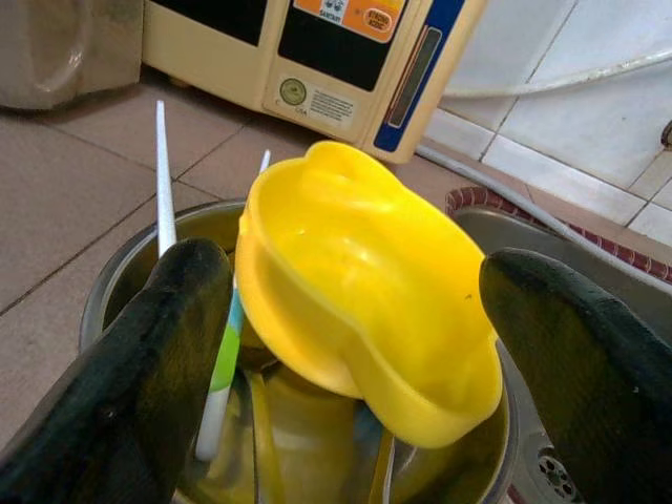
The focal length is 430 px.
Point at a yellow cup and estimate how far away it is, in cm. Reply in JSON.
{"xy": [358, 277], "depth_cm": 19.4}
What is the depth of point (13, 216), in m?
0.185
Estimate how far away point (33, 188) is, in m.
0.202
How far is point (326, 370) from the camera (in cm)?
13.4
